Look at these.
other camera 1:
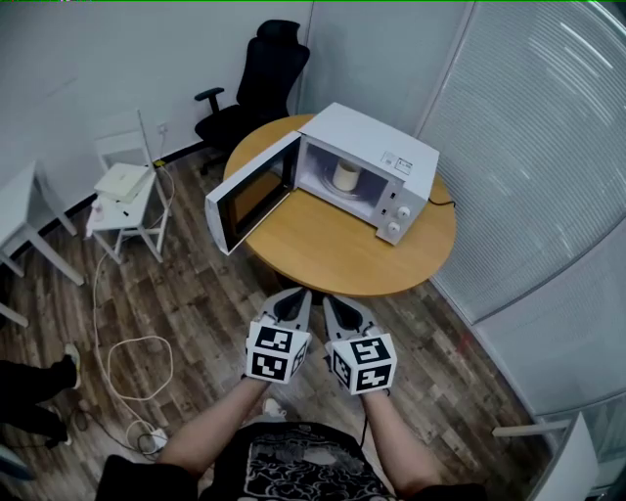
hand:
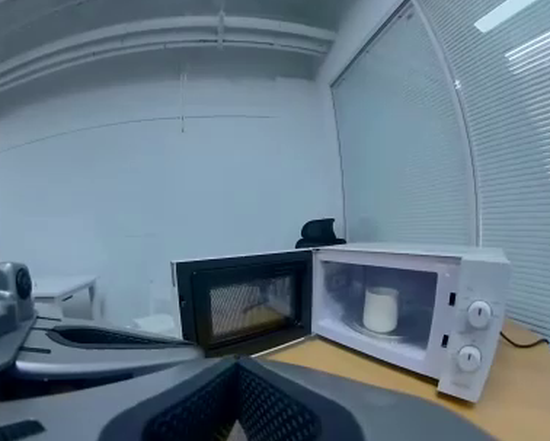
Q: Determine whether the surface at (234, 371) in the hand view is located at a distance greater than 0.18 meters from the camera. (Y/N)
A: N
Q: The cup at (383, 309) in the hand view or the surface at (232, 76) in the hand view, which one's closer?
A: The cup at (383, 309) in the hand view is nearer.
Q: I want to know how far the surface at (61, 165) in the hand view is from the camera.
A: Maybe 1.57 meters.
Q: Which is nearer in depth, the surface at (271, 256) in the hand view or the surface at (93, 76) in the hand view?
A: That would be the surface at (271, 256) in the hand view.
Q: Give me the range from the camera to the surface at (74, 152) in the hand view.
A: It's roughly 1.63 meters from the lens.
